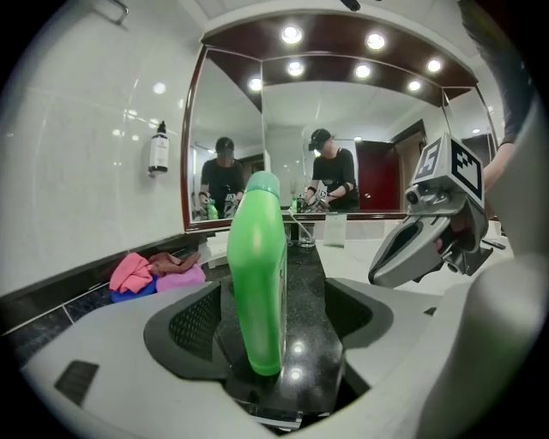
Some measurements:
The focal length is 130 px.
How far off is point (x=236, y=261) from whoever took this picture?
About 7.5 centimetres
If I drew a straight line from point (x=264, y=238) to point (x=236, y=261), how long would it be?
About 2.3 centimetres
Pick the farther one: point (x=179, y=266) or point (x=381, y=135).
Point (x=381, y=135)
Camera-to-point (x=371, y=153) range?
About 162.8 centimetres
